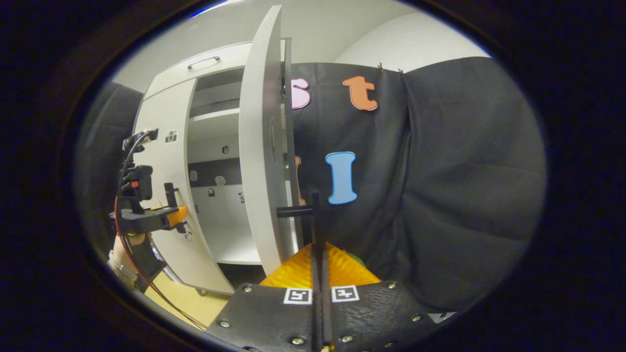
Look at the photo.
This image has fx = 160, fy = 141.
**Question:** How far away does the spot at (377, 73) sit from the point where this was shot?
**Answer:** Roughly 71.1 centimetres

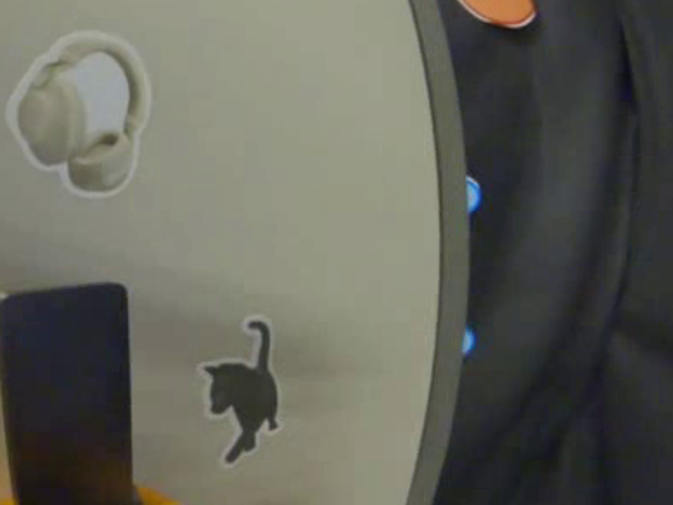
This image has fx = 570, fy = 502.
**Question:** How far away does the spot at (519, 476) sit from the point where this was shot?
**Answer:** Roughly 88.3 centimetres

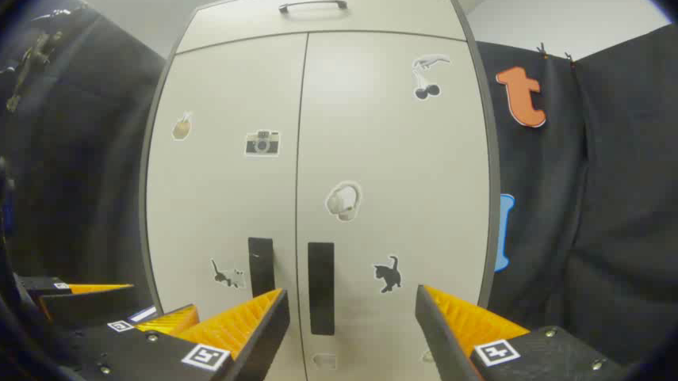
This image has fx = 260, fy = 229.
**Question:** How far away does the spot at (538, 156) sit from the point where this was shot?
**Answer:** Roughly 64.6 centimetres

